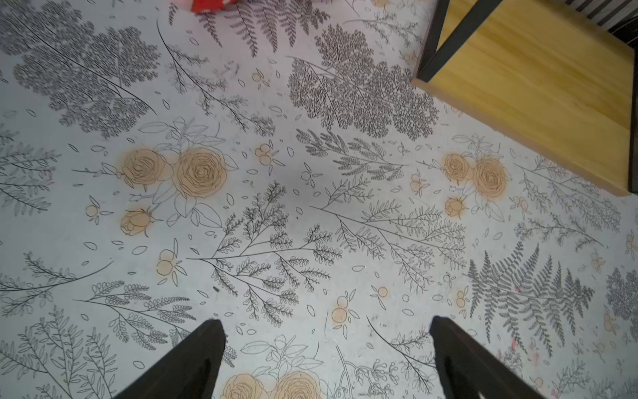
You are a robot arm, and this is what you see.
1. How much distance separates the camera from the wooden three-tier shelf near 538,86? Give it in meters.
Approximately 0.252 m.
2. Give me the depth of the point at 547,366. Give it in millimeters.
I'd say 215 mm.
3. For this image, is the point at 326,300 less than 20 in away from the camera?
Yes
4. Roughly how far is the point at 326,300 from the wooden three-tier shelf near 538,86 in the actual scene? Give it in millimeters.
Approximately 317 mm.
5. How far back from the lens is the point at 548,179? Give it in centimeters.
Estimated at 25.0 cm.
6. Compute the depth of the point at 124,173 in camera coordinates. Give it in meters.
0.167 m, roughly.
